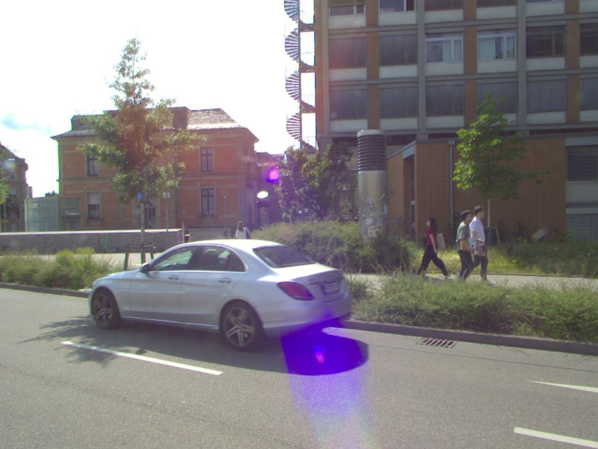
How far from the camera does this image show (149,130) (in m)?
11.5

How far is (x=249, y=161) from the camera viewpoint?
49.0 meters

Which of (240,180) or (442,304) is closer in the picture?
(442,304)

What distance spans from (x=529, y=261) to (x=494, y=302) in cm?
749

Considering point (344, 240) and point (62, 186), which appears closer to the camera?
point (344, 240)

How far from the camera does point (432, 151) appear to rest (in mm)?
21024

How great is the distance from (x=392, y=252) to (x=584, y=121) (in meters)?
25.8

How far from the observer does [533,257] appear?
553 inches

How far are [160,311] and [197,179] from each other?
40.9 metres

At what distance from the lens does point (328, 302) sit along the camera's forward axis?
571 centimetres

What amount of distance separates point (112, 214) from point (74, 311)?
41.0 m

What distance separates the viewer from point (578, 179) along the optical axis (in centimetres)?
2025

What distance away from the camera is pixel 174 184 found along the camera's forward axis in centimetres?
1170

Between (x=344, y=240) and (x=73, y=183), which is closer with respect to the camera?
(x=344, y=240)

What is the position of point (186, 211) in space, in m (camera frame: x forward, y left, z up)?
(46.62, 11.57, 1.22)

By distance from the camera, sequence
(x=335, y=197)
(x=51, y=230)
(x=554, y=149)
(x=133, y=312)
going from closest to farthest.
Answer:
(x=133, y=312) → (x=554, y=149) → (x=335, y=197) → (x=51, y=230)

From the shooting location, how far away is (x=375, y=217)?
14.4 m

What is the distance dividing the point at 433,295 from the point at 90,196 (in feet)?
155

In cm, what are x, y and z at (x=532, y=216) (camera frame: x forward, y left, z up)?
(2040, -1032, 33)

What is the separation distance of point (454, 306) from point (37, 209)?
40.2 meters

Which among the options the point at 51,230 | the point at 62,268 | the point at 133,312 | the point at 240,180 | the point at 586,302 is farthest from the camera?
the point at 240,180

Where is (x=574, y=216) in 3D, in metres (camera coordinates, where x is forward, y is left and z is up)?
(20.29, -12.07, 0.34)

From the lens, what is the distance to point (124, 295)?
720cm
